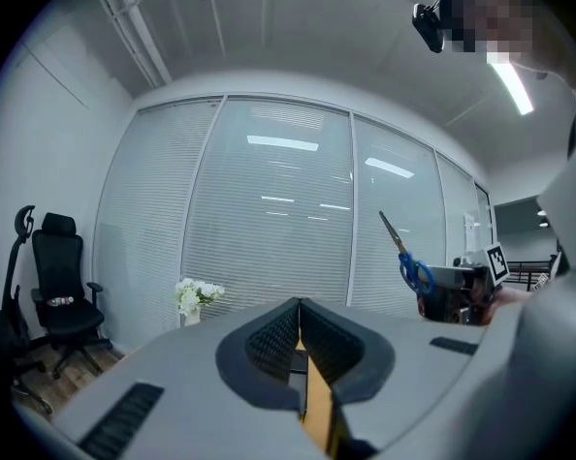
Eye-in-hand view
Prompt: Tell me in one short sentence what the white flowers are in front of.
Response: The white flowers are in front of a glass wall with blinds.

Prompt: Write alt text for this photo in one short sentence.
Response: A wide-angle view from a gripper over a pale table in an office with glass partitions.

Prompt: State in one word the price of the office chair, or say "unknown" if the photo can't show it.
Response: Unknown

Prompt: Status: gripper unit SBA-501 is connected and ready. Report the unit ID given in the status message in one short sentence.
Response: The unit ID is SBA-501.

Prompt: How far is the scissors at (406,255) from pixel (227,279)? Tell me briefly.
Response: Around 34.8 inches, point to point.

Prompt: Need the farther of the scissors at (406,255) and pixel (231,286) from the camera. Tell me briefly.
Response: Pixel (231,286) sits farther back.

